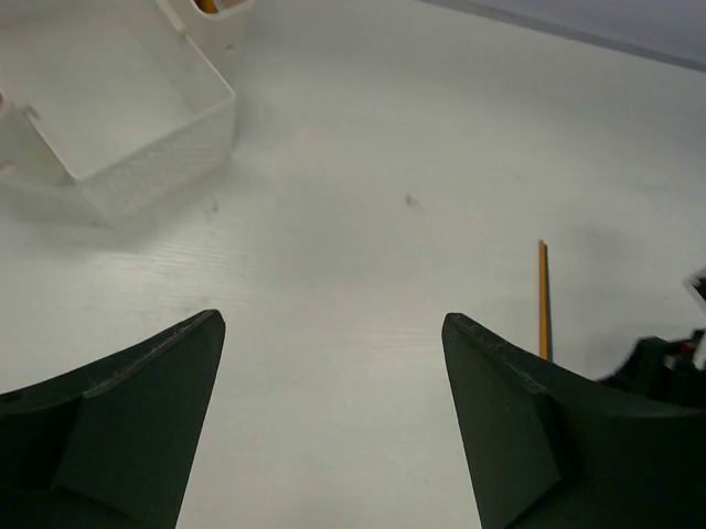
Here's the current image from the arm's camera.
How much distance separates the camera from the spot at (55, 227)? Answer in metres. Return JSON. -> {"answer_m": 0.338}
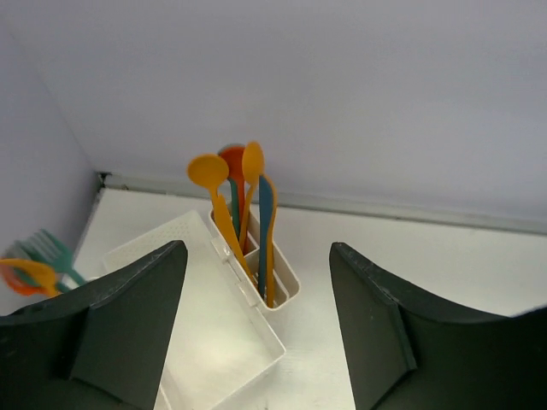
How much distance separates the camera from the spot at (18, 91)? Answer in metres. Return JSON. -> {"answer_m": 0.374}
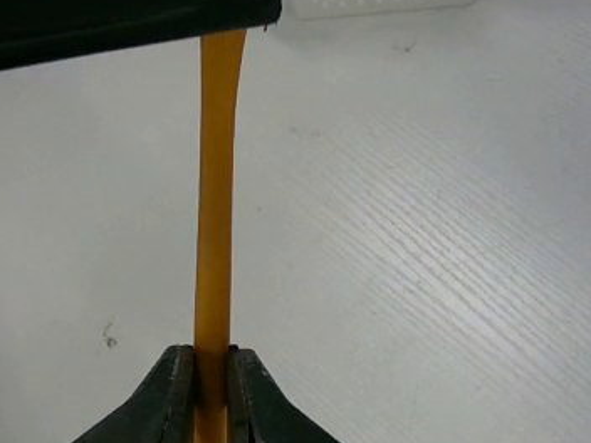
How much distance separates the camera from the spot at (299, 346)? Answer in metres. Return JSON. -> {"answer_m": 0.390}
